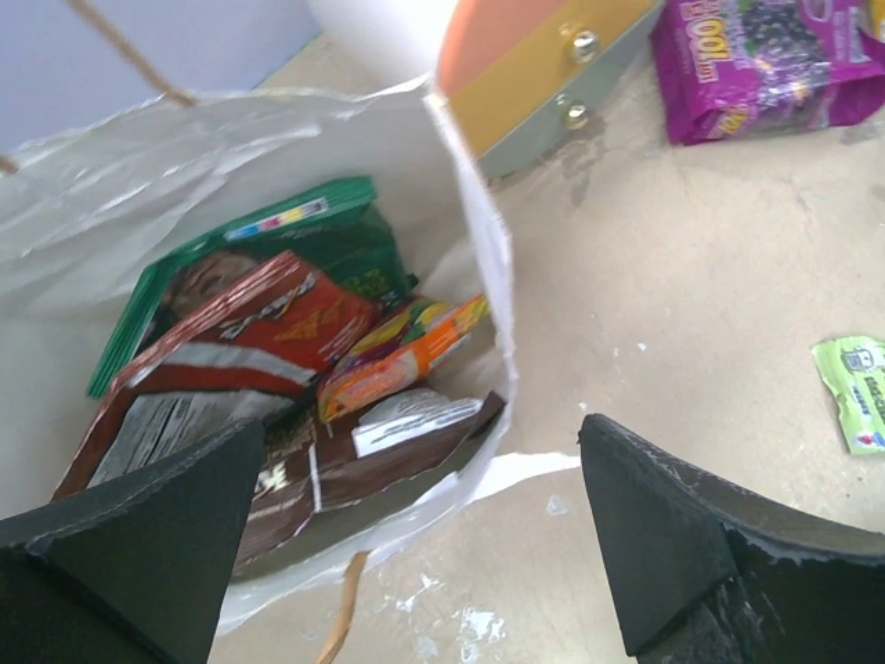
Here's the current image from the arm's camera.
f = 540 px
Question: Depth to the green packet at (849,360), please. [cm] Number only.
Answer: 42.0

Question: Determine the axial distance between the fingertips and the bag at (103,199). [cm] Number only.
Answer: 12.4

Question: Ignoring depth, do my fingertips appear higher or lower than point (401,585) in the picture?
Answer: higher

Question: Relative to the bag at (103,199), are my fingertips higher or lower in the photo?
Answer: lower

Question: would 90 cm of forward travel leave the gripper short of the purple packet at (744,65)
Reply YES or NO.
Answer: NO

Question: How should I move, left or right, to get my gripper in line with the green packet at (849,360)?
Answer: right

